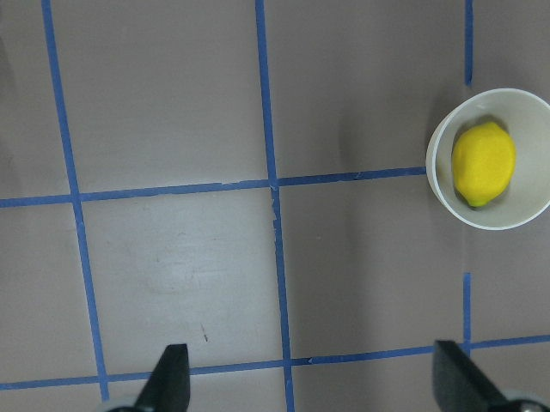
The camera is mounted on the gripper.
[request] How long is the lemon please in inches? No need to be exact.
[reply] 4 inches
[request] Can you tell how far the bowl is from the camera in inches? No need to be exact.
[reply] 19 inches
